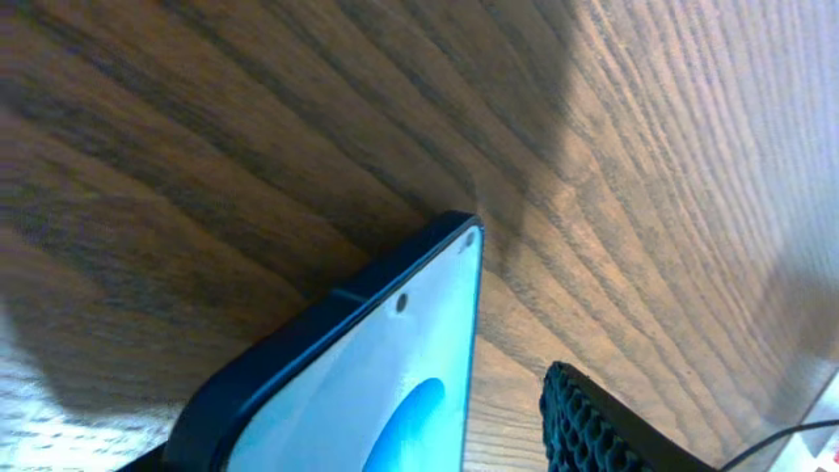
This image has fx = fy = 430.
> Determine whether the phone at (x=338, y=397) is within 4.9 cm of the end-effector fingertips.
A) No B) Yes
B) Yes
